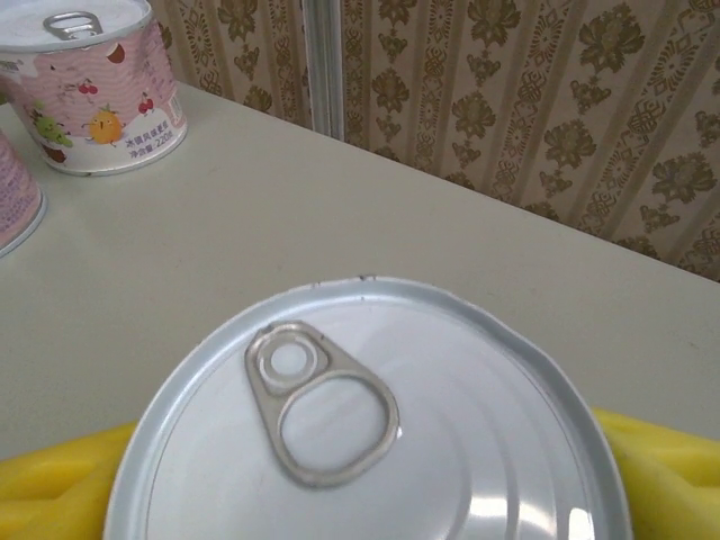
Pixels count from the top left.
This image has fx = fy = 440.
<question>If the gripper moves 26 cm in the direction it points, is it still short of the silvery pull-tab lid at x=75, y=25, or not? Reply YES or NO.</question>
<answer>NO</answer>
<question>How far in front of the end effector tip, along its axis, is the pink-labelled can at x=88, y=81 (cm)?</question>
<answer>13.1</answer>
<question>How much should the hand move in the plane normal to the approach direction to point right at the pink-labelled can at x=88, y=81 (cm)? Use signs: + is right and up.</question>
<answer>[-11.9, 6.4]</answer>
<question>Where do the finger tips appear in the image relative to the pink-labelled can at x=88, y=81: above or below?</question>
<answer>below</answer>
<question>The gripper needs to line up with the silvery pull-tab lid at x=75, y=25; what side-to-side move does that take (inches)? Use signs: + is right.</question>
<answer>-5.0</answer>
